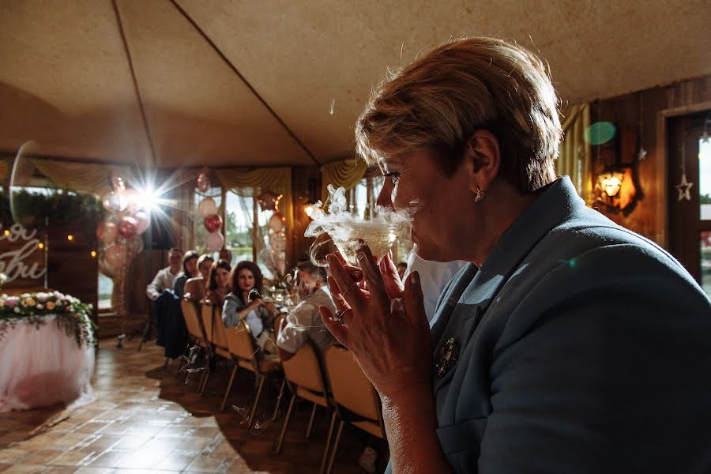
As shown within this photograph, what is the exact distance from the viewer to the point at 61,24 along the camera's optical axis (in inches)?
245

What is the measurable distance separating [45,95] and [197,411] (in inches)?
251

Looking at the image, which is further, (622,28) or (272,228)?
(272,228)

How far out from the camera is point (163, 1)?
234 inches

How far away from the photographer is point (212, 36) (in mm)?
6297

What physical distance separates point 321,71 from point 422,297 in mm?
5918

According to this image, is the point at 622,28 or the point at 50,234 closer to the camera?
the point at 622,28

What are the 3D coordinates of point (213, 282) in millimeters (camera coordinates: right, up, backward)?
(-1396, -447, -4438)

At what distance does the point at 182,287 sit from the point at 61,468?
300 cm

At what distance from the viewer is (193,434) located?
3625mm

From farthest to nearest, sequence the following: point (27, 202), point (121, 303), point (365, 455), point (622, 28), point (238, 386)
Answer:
point (121, 303) > point (27, 202) > point (238, 386) > point (622, 28) > point (365, 455)

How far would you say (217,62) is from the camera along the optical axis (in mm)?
6848

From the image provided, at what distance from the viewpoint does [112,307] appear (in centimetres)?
885

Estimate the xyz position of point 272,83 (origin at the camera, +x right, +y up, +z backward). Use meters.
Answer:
(-1.29, 2.38, -6.97)

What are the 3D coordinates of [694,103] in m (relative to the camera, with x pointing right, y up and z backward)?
(3.28, 1.30, -4.37)

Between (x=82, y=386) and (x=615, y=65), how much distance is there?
20.8 feet

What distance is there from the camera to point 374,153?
81cm

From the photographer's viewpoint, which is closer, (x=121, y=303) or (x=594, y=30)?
(x=594, y=30)

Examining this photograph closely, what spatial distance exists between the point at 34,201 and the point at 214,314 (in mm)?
5848

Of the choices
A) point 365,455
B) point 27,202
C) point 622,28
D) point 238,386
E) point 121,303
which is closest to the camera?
point 365,455

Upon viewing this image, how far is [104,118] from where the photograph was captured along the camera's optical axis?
27.8ft

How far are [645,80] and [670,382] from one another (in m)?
5.24

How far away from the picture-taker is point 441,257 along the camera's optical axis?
78 cm
